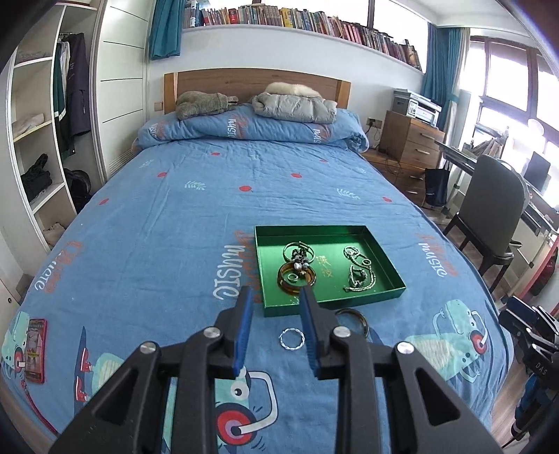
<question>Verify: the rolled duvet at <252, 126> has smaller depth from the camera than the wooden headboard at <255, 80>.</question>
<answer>Yes.</answer>
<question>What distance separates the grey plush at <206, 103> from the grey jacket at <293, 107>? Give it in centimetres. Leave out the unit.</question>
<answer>55.1</answer>
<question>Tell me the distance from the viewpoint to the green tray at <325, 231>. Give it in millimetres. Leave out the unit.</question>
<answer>535</answer>
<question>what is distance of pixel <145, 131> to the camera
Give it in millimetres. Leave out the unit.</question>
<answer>1068</answer>
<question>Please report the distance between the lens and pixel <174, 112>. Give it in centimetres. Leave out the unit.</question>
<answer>118.9</answer>
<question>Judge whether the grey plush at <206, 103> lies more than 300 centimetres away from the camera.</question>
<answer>No.</answer>
